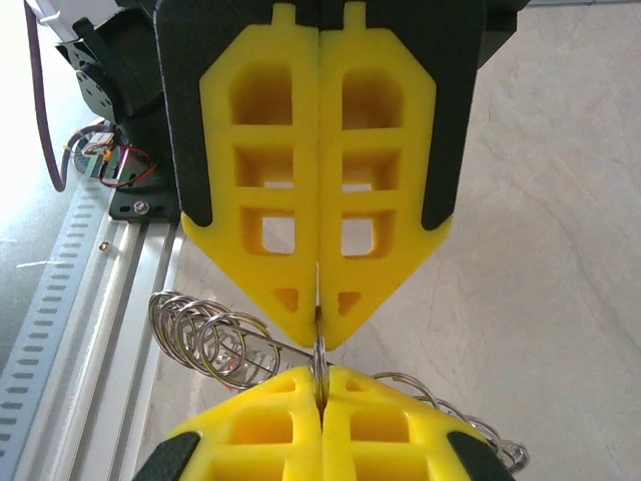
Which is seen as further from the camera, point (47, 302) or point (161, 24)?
point (47, 302)

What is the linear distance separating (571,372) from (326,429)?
0.31 metres

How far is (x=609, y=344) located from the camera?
30.2 cm

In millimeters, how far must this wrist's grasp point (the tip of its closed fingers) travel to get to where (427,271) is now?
265

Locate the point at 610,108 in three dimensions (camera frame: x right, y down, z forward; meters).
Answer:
(0.314, -0.142, 0.416)

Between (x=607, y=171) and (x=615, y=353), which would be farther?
(x=607, y=171)

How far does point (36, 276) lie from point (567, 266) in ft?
1.56

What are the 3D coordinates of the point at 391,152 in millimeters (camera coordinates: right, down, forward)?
(14, -16, 73)

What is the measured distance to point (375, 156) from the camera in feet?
0.24

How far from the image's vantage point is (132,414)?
0.30 meters

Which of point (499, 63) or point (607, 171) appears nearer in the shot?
point (607, 171)

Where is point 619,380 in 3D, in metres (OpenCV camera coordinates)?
(0.225, 0.103, 0.289)

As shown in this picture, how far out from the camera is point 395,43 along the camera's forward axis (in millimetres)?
65

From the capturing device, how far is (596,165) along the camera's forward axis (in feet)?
1.25

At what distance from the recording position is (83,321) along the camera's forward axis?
33.6cm

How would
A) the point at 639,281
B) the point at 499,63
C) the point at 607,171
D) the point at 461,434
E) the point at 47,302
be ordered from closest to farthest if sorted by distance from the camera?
the point at 461,434 → the point at 639,281 → the point at 47,302 → the point at 607,171 → the point at 499,63

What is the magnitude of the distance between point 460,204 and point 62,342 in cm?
37.2

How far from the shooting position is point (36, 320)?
340 millimetres

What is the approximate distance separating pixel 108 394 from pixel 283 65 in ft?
1.06

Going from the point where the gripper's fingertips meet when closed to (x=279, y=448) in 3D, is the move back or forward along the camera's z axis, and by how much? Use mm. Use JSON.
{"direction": "back", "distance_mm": 34}

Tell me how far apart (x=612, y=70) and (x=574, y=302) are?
30.0cm

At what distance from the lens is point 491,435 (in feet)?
0.90

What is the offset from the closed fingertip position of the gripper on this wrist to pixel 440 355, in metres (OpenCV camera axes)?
(0.095, 0.053, 0.213)

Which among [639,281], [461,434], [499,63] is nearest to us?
[461,434]

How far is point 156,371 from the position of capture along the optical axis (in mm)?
313

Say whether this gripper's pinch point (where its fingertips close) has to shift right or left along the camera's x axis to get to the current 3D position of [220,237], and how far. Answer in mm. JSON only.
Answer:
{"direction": "left", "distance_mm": 20}

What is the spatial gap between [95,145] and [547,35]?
0.53m
